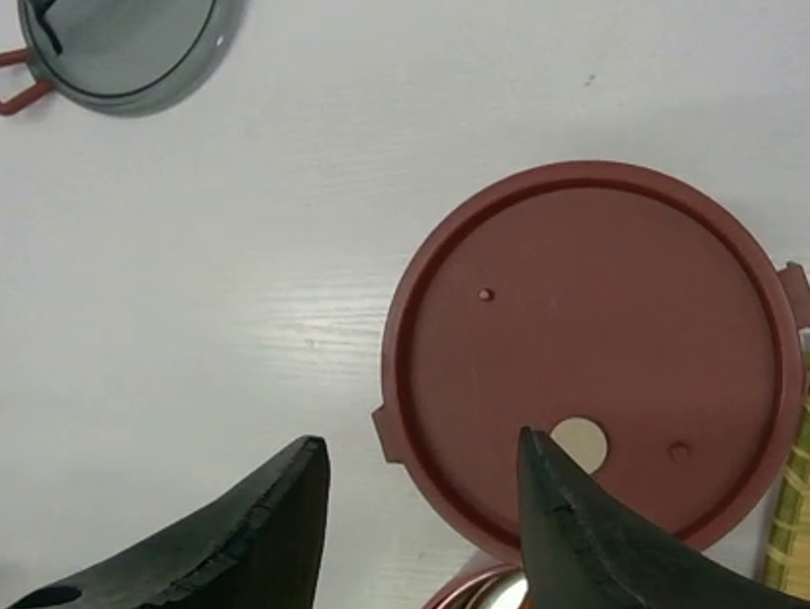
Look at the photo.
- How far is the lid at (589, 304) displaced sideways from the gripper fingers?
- right: 5.6 cm
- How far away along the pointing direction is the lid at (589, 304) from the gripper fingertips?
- 10.7 cm
